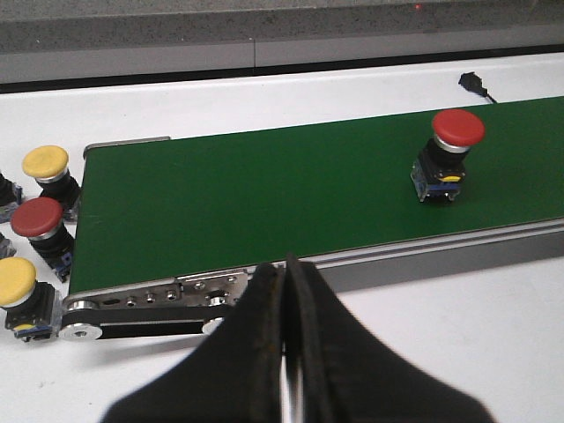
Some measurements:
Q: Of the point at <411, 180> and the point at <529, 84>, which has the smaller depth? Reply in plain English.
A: It looks like the point at <411, 180> is nearer.
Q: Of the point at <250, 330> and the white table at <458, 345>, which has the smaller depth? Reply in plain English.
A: It looks like the point at <250, 330> is nearer.
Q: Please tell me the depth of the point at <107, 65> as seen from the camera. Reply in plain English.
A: It's roughly 55.5 centimetres from the lens.
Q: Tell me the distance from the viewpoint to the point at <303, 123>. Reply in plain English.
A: It's 53.8 centimetres away.
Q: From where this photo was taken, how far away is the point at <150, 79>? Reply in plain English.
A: It's roughly 58.1 centimetres from the lens.
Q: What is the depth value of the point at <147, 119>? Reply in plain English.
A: About 53.3 centimetres.
